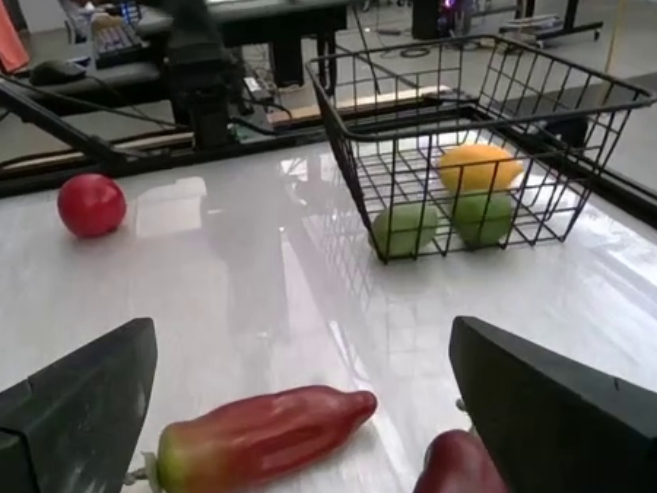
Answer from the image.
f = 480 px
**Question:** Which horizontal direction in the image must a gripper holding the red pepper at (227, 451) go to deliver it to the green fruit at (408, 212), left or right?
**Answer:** right

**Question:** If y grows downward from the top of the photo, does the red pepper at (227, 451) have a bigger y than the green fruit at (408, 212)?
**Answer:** yes

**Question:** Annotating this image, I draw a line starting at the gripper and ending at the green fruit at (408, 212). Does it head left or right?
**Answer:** right

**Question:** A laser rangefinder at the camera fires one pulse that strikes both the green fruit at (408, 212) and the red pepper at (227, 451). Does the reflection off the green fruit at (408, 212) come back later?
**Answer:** yes

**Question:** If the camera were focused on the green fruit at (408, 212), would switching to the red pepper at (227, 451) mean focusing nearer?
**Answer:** yes

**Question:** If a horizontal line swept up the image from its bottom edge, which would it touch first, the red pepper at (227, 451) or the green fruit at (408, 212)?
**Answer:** the red pepper

